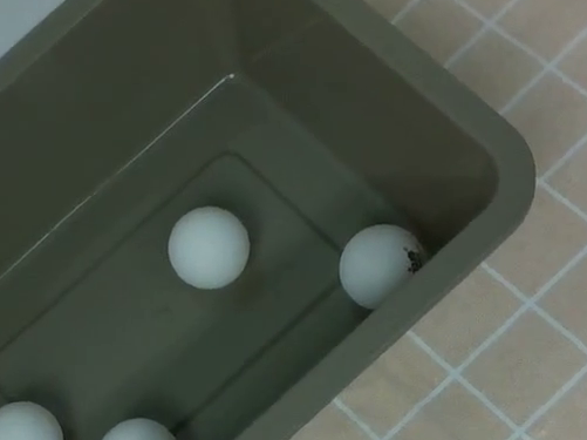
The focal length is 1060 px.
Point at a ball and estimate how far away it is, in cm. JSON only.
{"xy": [211, 239], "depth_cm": 50.9}
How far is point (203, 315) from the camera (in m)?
0.534
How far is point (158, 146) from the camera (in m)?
0.571
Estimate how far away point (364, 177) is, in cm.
53.4
